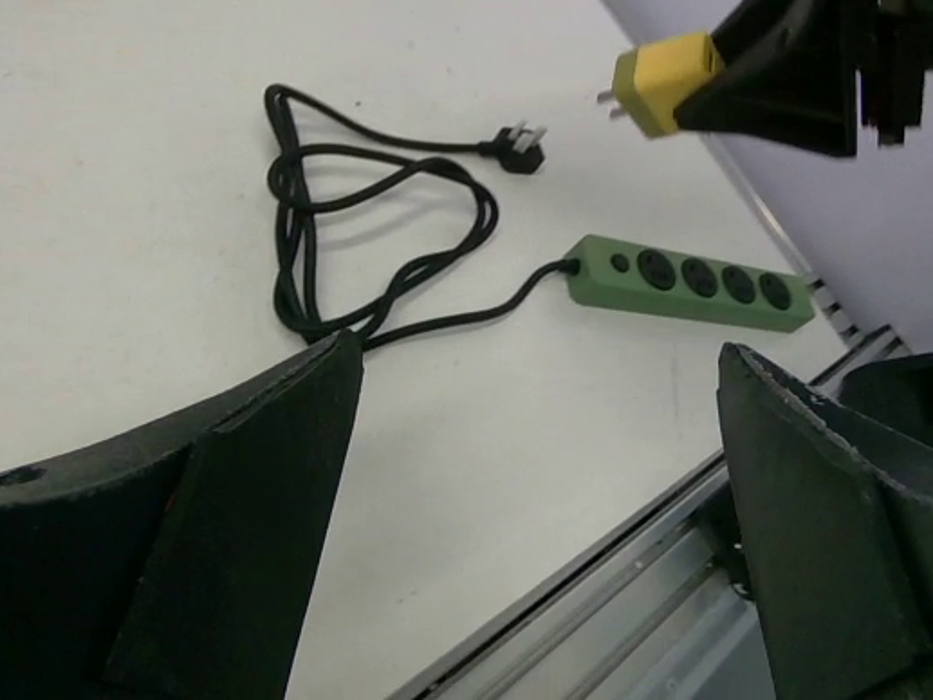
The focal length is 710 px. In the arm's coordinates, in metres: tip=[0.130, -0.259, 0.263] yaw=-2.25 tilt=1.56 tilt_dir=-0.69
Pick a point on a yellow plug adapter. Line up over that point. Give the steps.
Yellow plug adapter: at (659, 76)
Where the gripper would land: (252, 603)
Offset right in the picture ~ 0.071 m
Offset up in the picture ~ 0.182 m
Picture right, in the arm's axes = (cos(yaw), sin(yaw)) = (cos(-2.25), sin(-2.25)) = (-0.628, -0.778)
Picture up, in the arm's axes = (-sin(yaw), cos(yaw)) = (0.778, -0.628)
Move = offset right * picture right + offset up * picture up = 0.071 * (-0.628, -0.778) + 0.182 * (0.778, -0.628) = (0.097, -0.170) m
Goal = tip + move = (0.130, -0.259) + (0.097, -0.170) = (0.227, -0.429) m
Length of the move = sqrt(0.097**2 + (-0.170)**2) = 0.196 m
Lined up before moving (within 0.02 m)? 0.196 >= 0.02, so no
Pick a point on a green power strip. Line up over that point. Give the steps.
Green power strip: at (630, 276)
Where the gripper would land: (252, 603)
Offset right in the picture ~ 0.199 m
Offset up in the picture ~ 0.250 m
Picture right, in the arm's axes = (cos(yaw), sin(yaw)) = (cos(-2.25), sin(-2.25)) = (-0.628, -0.778)
Picture up, in the arm's axes = (-sin(yaw), cos(yaw)) = (0.778, -0.628)
Move = offset right * picture right + offset up * picture up = 0.199 * (-0.628, -0.778) + 0.250 * (0.778, -0.628) = (0.070, -0.312) m
Goal = tip + move = (0.130, -0.259) + (0.070, -0.312) = (0.200, -0.571) m
Length of the move = sqrt(0.070**2 + (-0.312)**2) = 0.320 m
Lined up before moving (within 0.02 m)? 0.320 >= 0.02, so no
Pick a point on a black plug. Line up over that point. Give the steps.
Black plug: at (518, 150)
Where the gripper would land: (252, 603)
Offset right in the picture ~ 0.103 m
Offset up in the picture ~ 0.342 m
Picture right, in the arm's axes = (cos(yaw), sin(yaw)) = (cos(-2.25), sin(-2.25)) = (-0.628, -0.778)
Picture up, in the arm's axes = (-sin(yaw), cos(yaw)) = (0.778, -0.628)
Move = offset right * picture right + offset up * picture up = 0.103 * (-0.628, -0.778) + 0.342 * (0.778, -0.628) = (0.201, -0.295) m
Goal = tip + move = (0.130, -0.259) + (0.201, -0.295) = (0.331, -0.554) m
Length of the move = sqrt(0.201**2 + (-0.295)**2) = 0.357 m
Lined up before moving (within 0.02 m)? 0.357 >= 0.02, so no
